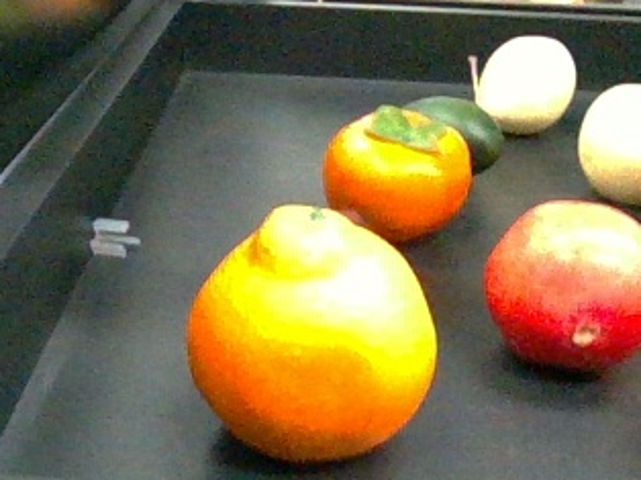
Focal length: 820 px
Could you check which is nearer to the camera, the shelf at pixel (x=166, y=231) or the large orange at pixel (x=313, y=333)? large orange
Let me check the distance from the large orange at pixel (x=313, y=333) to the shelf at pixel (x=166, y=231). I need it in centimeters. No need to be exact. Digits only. 26
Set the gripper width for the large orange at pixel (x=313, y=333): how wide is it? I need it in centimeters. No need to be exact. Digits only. 9
